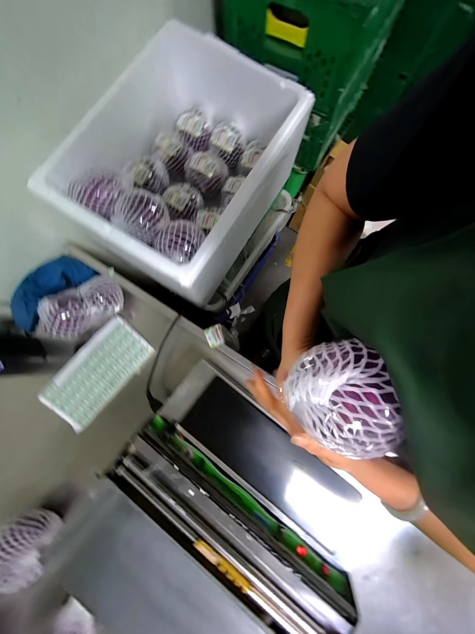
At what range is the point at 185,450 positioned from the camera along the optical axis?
468 mm

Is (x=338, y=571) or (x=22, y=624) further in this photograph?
(x=22, y=624)

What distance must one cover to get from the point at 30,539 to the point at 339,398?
0.679 meters

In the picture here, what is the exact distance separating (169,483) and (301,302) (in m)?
0.406

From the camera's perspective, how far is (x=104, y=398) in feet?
1.905

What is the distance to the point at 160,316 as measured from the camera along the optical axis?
0.602 meters

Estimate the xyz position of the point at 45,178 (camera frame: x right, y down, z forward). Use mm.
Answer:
(-395, -285, 469)

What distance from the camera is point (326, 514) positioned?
0.579 metres

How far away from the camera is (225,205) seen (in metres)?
0.664

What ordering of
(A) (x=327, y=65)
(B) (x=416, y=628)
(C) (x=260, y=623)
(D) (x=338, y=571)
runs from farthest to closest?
(A) (x=327, y=65) → (B) (x=416, y=628) → (D) (x=338, y=571) → (C) (x=260, y=623)

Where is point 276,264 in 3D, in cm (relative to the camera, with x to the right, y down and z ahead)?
(25.5, -34.7, 149.7)

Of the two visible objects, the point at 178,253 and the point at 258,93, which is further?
the point at 258,93

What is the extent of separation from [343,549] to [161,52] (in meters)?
1.305

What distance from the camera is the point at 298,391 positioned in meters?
0.222

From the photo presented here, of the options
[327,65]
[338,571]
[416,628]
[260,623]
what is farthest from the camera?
[327,65]

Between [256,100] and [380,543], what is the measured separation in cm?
117.2

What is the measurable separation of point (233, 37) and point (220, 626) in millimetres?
1375

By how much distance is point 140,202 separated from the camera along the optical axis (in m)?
0.482

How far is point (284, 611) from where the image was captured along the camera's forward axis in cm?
38.5

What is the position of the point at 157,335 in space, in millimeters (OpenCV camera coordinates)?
(-214, 49, 612)

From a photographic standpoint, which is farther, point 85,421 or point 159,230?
point 85,421

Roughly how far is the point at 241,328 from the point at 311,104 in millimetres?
1015

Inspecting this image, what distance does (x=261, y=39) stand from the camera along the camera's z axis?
64.5 centimetres
